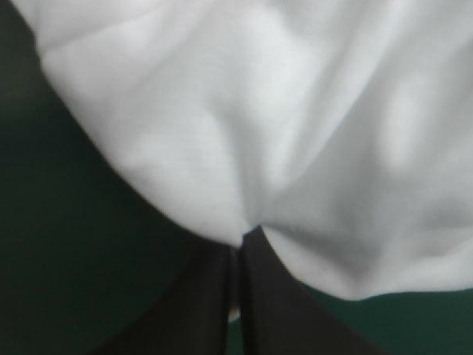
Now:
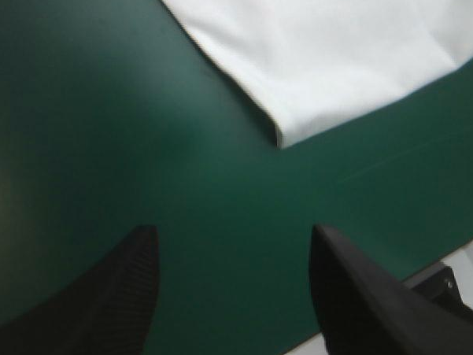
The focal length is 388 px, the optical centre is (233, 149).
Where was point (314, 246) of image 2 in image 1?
on the gripper
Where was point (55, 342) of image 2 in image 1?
on the gripper
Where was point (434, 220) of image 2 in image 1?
out of view
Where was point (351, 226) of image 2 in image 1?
out of view
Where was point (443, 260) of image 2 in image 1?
out of view
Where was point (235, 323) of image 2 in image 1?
out of view
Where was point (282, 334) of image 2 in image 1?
out of view
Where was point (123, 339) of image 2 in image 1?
on the gripper
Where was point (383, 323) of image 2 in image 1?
on the gripper
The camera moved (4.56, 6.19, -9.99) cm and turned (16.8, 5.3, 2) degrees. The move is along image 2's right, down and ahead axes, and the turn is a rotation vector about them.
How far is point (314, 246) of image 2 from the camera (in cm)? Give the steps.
Same point in image 1: it moves with the camera, so can't triangulate
Estimated depth: about 11.3 cm
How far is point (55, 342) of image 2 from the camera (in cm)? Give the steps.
Same point in image 1: it moves with the camera, so can't triangulate
Estimated depth: about 6.2 cm
